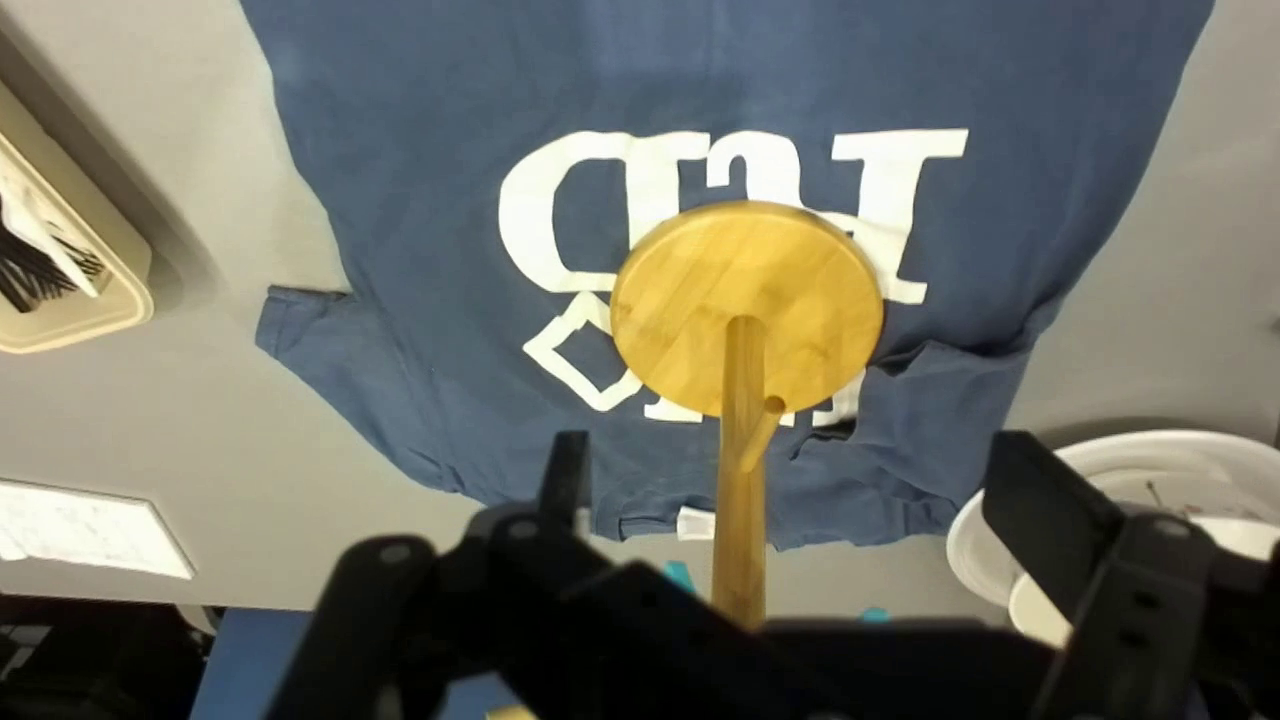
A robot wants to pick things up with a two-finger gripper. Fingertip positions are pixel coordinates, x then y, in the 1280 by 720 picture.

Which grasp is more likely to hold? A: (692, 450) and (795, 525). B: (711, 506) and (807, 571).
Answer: B

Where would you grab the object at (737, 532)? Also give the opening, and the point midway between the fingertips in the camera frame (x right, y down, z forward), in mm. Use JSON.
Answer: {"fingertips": [[699, 517], [795, 568]], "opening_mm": 57, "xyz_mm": [47, 80, 322]}

